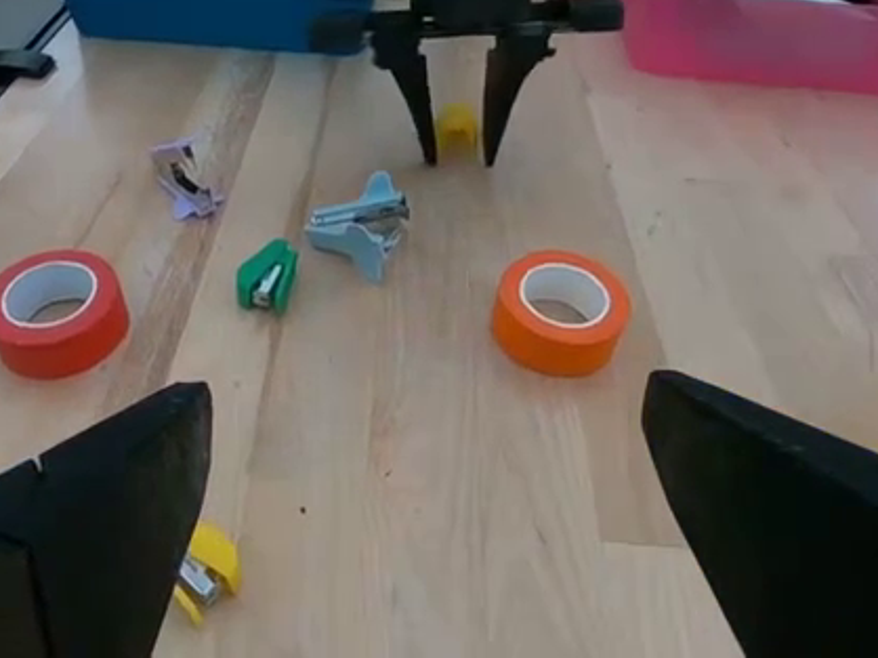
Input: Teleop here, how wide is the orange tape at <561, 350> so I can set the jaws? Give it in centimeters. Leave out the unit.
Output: 5.7
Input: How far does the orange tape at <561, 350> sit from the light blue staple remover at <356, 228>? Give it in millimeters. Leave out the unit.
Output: 118
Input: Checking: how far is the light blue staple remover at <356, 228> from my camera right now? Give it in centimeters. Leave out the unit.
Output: 34.9
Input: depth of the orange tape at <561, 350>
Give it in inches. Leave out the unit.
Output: 12.0
